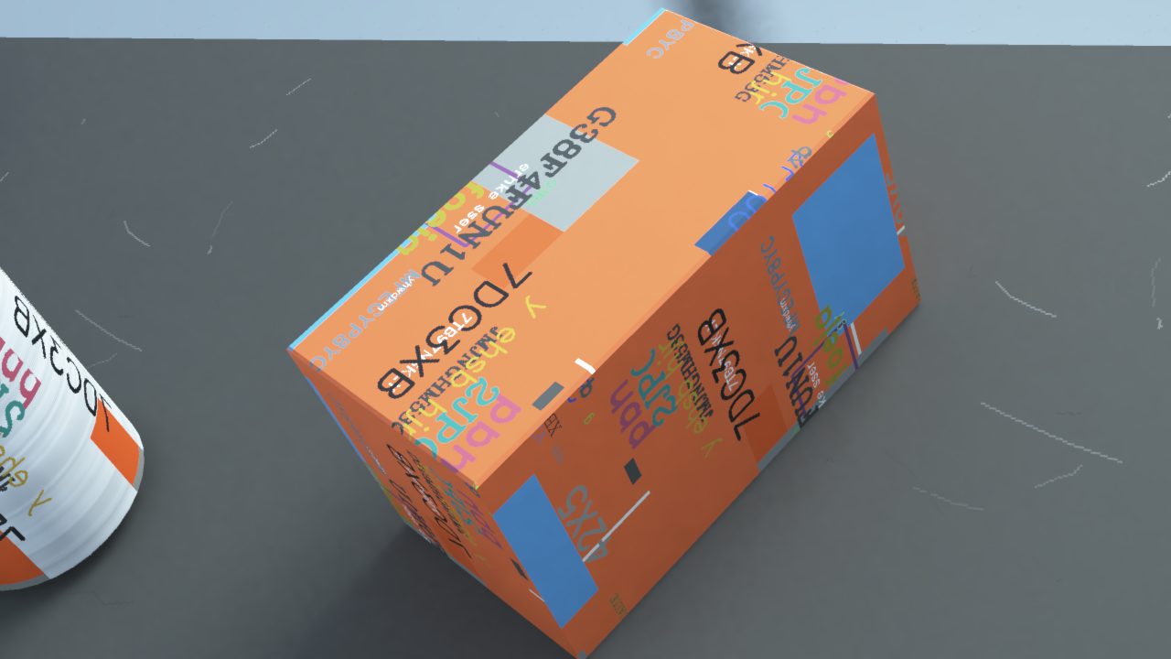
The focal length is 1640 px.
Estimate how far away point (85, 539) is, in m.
0.427
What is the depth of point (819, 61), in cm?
47.7
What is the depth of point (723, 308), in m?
0.352
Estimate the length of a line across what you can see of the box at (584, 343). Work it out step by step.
Physical size ≈ 14.7 cm
Edge pixels: (412, 528), (835, 77)
Size in pixels = √((835 − 412)² + (528 − 77)²) = 618 px
